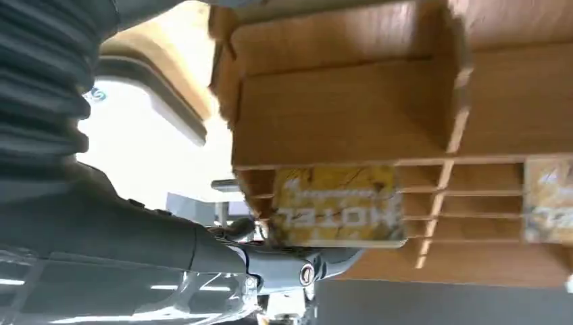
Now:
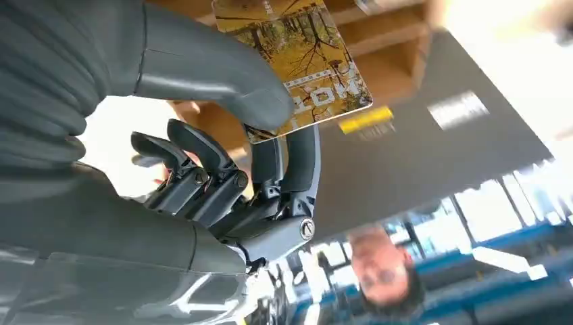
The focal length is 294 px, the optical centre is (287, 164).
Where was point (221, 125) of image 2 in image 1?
hidden
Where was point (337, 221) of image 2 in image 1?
out of view
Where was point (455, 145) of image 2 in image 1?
out of view
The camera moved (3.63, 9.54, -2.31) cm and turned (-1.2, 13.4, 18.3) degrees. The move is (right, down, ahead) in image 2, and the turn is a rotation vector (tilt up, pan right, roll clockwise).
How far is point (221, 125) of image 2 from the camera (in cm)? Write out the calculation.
In image 1: hidden, so can't triangulate
Estimated depth: about 26.8 cm
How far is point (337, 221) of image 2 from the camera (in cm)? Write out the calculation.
In image 1: out of view, so can't triangulate
Estimated depth: about 35.7 cm
